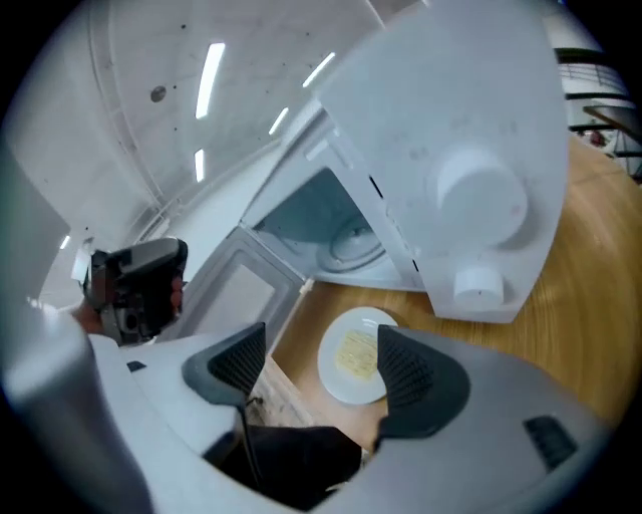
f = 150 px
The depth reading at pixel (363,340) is 0.22 metres.
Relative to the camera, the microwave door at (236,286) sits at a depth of 0.31 metres.
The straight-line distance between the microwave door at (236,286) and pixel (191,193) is 5.15 metres.
